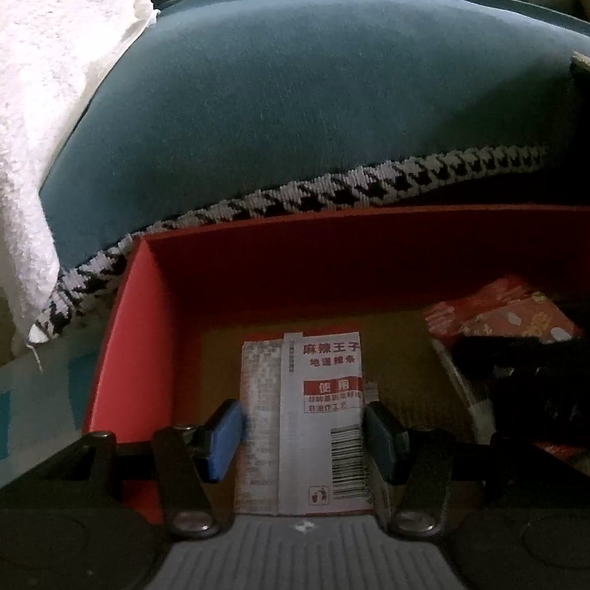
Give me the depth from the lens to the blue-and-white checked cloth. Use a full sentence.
The blue-and-white checked cloth sits 18.9cm from the camera.
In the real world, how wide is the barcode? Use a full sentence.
Measured across, the barcode comes to 1.3cm.
